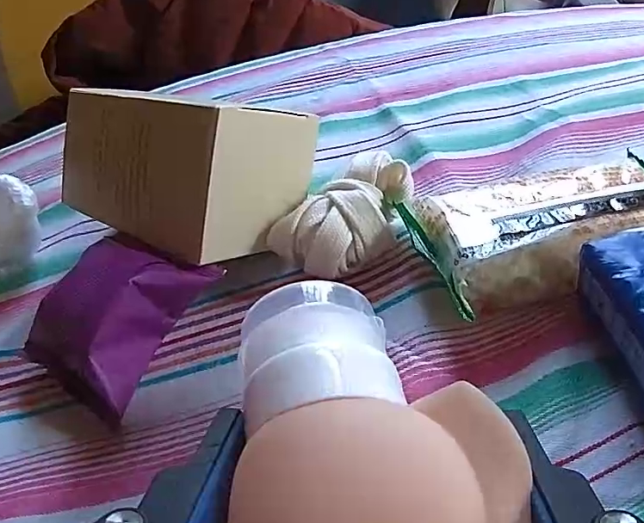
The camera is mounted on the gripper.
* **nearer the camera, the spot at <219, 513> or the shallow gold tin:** not in the image
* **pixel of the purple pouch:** <111, 326>
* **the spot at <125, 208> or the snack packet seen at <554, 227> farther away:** spot at <125, 208>
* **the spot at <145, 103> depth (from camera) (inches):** 6.5
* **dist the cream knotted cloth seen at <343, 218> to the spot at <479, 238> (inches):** 1.7
